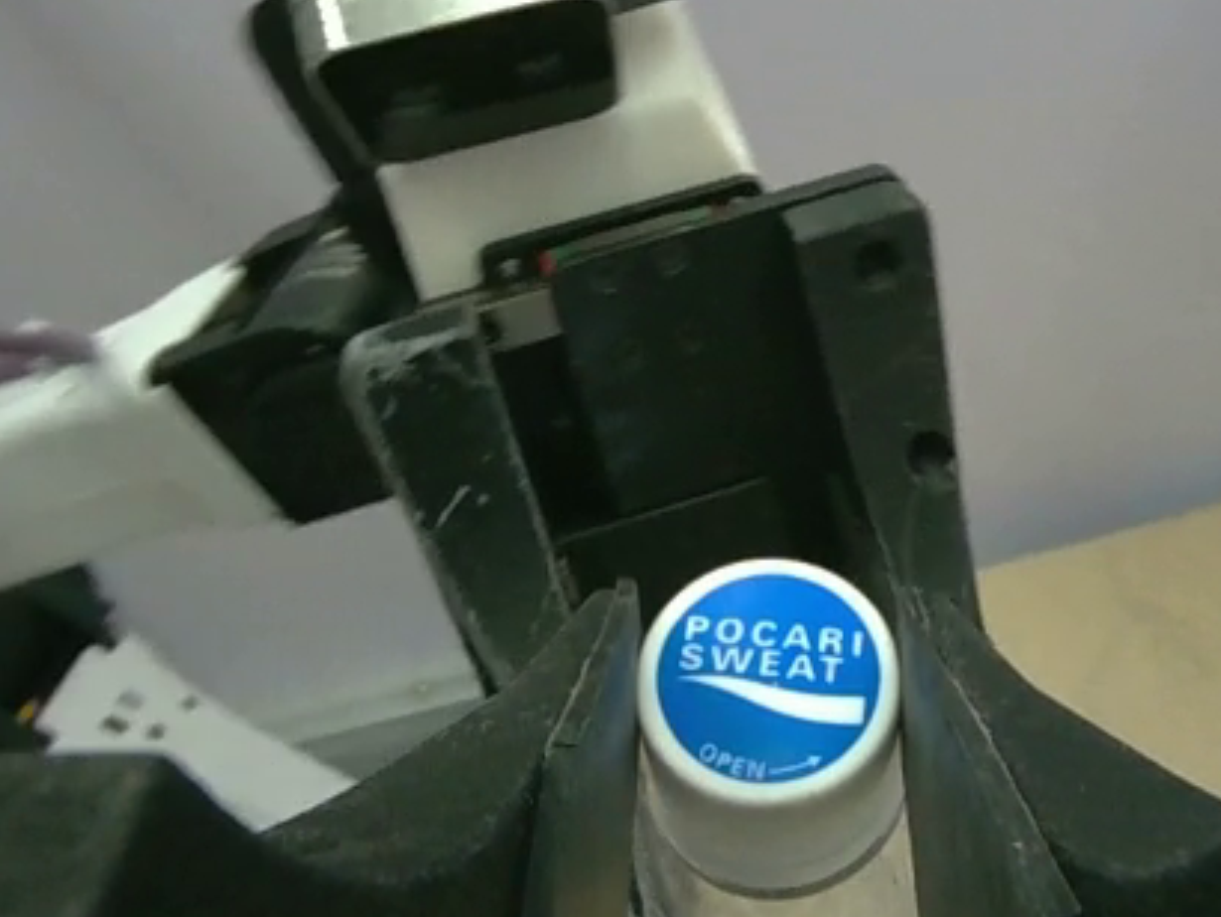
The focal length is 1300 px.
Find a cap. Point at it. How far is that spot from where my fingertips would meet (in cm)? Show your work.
Where the fingertips would meet: at (773, 622), depth ≈ 14.6 cm
Cap: at (766, 653), depth ≈ 14.5 cm
Forward = object depth - fingertip depth = 14.5 - 14.6 = -0.1 cm
Right of the fingertips ≈ -0.1 cm
Down from the fingertips ≈ 0.3 cm
Total distance = sqrt(forward^2 + right^2 + down^2) = sqrt((-0.1)^2 + (-0.1)^2 + 0.3^2) = 0.3 cm
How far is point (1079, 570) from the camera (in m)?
0.82
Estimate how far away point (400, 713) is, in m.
0.84
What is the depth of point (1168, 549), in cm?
82.3
